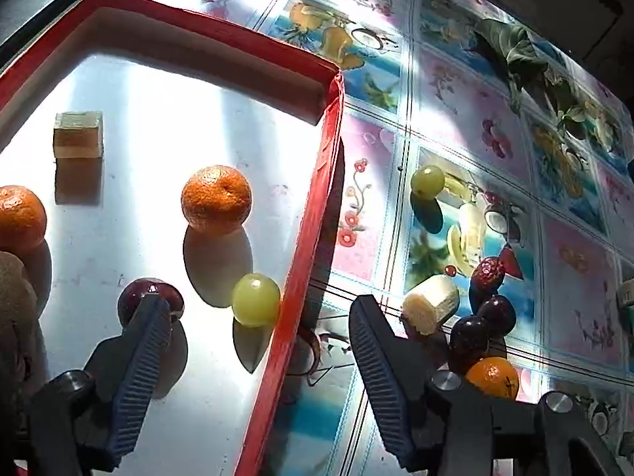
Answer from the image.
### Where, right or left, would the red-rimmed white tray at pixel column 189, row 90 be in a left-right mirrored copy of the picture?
right

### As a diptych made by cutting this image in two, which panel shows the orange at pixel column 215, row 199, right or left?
left

